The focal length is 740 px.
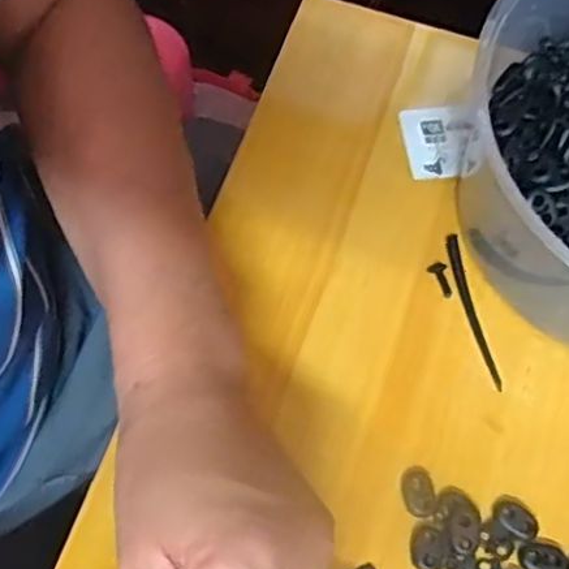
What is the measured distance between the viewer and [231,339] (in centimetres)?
31.0

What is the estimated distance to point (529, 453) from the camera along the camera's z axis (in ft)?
1.278

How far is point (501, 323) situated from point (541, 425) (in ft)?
0.189

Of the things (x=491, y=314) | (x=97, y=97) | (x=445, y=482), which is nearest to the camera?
(x=97, y=97)

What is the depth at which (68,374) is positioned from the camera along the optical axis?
1.433ft

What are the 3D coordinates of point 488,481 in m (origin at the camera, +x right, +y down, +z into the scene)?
(0.101, 0.099, 0.381)

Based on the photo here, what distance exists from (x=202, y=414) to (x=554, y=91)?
0.279 m

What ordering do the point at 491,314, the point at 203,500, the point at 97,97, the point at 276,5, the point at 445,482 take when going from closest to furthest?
the point at 203,500 → the point at 97,97 → the point at 445,482 → the point at 491,314 → the point at 276,5

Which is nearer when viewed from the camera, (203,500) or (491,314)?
(203,500)

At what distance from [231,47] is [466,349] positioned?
0.486m

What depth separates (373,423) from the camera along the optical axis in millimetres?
386

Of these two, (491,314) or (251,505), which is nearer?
(251,505)

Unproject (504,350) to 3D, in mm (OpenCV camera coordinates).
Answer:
(115, 37, 413)

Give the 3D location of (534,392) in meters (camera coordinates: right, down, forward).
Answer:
(0.128, 0.057, 0.403)

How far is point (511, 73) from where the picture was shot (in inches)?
17.09

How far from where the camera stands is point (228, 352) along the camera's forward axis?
0.304m

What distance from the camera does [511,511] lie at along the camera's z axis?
37.4 cm

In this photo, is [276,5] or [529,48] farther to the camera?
[276,5]

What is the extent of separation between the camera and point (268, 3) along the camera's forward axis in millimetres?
734

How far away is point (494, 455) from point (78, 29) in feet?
0.951

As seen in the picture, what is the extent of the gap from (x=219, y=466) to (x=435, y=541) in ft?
0.501

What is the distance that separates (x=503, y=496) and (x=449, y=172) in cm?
18.7

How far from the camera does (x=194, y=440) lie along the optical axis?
26.8cm
